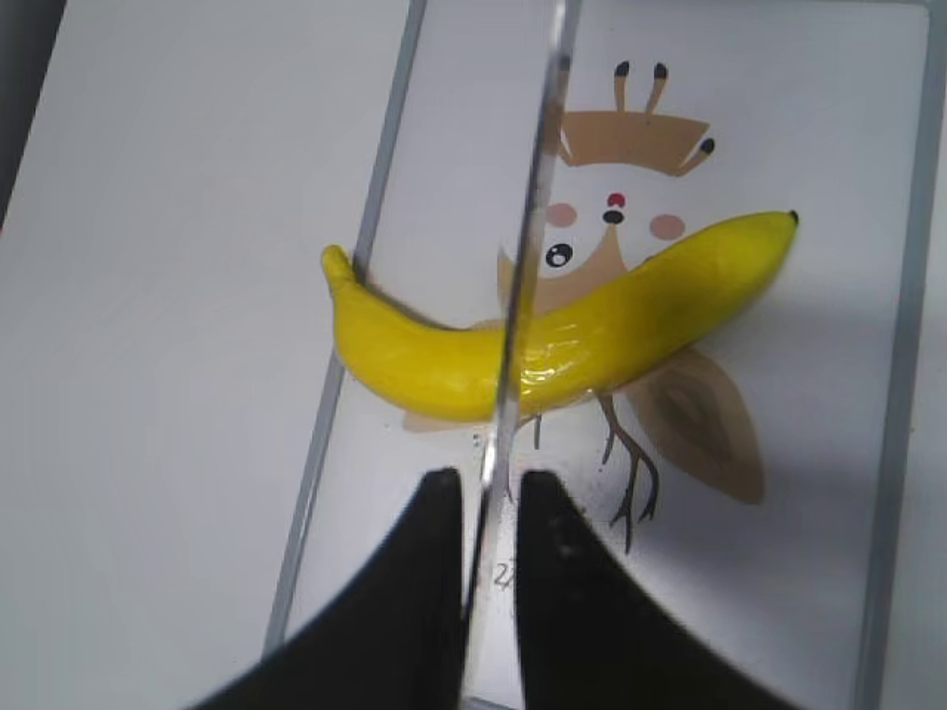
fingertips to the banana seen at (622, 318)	0.15 m
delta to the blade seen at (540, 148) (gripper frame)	0.02 m right, 0.04 m up, 0.22 m forward
